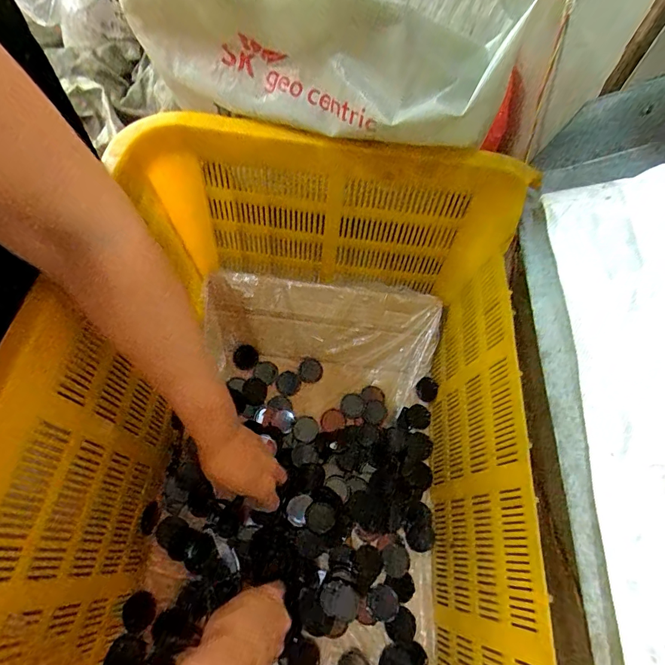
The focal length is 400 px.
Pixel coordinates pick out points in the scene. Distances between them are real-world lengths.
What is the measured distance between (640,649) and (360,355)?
1.292 ft

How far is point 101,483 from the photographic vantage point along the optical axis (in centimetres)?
37.6

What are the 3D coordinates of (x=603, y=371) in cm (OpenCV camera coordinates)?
(21.9, 3.2, 32.7)

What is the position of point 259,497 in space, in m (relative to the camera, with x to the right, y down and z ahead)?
(-0.076, 0.173, 0.423)

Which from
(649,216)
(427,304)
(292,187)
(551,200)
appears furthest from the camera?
(427,304)

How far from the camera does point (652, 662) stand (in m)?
0.244

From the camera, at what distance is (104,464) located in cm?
37.7

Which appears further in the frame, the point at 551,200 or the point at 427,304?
the point at 427,304

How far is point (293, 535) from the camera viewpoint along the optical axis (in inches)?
18.59

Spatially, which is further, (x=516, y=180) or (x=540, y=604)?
(x=516, y=180)

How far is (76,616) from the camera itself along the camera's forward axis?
35.5 cm

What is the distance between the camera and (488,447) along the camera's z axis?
0.416 metres

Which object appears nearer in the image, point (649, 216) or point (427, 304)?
point (649, 216)

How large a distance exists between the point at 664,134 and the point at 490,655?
20.39 inches

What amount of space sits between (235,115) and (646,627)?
0.533 metres

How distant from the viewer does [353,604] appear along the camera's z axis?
0.451 m

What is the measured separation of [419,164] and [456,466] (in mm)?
339

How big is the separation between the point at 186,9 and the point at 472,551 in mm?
574

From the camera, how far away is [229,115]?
1.394 ft

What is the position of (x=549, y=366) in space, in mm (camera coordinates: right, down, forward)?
(198, 31, 370)

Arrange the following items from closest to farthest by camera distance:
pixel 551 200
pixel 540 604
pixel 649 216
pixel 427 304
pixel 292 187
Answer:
pixel 540 604 < pixel 649 216 < pixel 551 200 < pixel 292 187 < pixel 427 304

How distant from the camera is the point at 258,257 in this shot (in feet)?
1.803

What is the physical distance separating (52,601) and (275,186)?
0.441 m
